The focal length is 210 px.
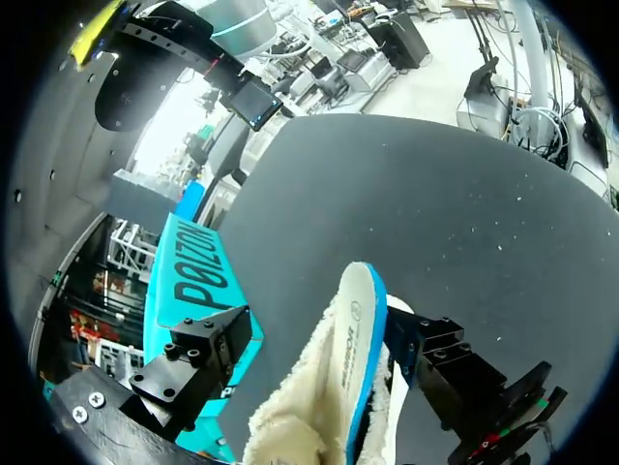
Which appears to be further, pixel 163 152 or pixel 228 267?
pixel 163 152

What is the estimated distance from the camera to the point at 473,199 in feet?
0.47

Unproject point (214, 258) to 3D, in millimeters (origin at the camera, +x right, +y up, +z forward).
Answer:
(-214, -40, 390)

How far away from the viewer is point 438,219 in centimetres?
16.4

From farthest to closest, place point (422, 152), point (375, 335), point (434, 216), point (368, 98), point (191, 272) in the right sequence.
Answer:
1. point (368, 98)
2. point (191, 272)
3. point (422, 152)
4. point (434, 216)
5. point (375, 335)

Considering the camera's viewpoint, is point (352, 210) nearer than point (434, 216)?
No

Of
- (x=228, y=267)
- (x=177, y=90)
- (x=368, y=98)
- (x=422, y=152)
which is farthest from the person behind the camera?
(x=177, y=90)

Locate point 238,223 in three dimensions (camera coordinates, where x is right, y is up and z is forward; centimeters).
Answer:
(-18.4, 3.7, 45.8)

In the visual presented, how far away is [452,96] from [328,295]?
159.0 cm

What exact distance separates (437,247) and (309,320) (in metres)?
0.16

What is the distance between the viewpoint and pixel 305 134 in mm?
402

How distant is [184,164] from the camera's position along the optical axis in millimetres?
4020

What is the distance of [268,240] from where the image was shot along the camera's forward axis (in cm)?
33.8

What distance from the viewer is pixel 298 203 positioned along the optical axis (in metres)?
0.32

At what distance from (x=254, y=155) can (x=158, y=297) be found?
2.74 m

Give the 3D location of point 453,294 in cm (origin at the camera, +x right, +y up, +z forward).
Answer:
(11.1, -4.5, 13.5)

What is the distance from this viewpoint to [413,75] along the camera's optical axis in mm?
1242

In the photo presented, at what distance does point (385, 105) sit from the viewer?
1.35 meters

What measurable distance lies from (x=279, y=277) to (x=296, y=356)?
0.11m

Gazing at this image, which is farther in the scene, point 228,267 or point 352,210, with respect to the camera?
point 228,267

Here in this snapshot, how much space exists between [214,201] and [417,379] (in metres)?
1.27

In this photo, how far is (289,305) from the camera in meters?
0.25

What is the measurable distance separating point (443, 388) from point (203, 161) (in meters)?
4.94
